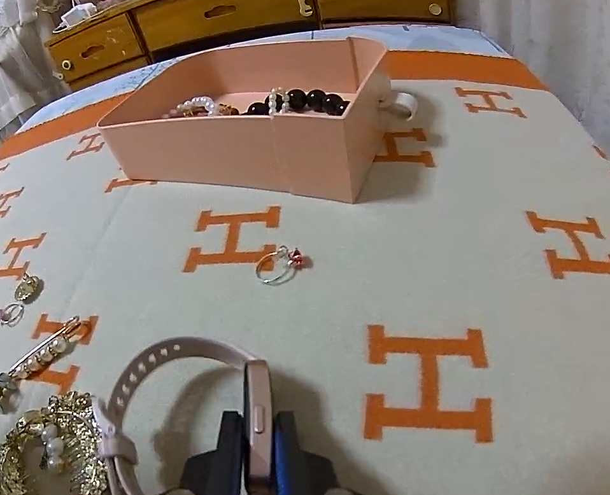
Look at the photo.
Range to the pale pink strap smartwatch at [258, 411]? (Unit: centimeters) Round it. 10 cm.
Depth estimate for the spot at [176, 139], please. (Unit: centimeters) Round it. 21 cm.
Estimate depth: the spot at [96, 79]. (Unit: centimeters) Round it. 105 cm.
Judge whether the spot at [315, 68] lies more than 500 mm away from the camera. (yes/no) No.
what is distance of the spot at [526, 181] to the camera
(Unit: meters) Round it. 0.20 m.
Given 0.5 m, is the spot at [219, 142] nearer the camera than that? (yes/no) Yes.
